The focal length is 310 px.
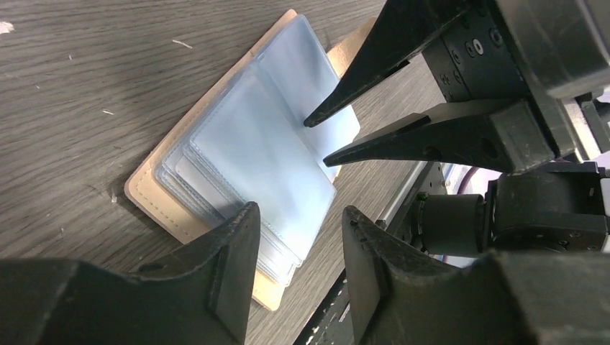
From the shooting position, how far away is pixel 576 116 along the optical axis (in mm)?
92

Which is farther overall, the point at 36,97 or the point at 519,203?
the point at 519,203

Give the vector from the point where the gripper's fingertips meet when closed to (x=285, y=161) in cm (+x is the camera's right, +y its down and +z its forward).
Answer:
(-0.9, -2.5, 2.9)

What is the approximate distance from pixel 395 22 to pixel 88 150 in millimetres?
122

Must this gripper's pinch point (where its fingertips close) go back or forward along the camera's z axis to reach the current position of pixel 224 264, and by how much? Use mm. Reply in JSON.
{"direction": "back", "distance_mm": 68}

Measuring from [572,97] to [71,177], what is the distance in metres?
0.164

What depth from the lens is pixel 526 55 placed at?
0.273ft

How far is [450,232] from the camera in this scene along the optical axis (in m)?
0.293

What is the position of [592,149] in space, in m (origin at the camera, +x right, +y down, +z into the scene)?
(0.088, -0.008, 0.094)

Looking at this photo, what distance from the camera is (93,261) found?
0.367 ft

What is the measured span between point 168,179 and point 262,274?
0.073 meters

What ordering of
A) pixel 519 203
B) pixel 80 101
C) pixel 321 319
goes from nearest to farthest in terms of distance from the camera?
pixel 80 101 → pixel 321 319 → pixel 519 203

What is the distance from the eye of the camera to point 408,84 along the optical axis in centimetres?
35.8

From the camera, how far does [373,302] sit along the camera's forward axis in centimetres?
7.6

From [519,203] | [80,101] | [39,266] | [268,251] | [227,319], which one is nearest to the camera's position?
[39,266]

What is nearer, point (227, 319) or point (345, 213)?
point (227, 319)

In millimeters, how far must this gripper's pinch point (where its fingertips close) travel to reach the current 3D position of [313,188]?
50

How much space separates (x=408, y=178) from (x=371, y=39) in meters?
0.231

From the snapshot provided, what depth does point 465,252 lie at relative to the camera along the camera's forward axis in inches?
11.45

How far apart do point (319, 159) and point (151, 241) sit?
0.111 m

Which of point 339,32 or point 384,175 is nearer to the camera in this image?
point 339,32

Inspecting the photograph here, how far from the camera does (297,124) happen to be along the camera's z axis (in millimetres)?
189

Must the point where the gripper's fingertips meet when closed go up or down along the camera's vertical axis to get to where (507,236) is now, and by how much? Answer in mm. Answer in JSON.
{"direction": "down", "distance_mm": 32}

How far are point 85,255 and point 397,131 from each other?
13.5 centimetres

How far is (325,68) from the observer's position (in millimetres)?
217

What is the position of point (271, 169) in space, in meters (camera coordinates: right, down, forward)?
(-0.018, -0.003, 0.170)

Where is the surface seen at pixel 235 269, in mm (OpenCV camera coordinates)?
(-21, 29, 93)
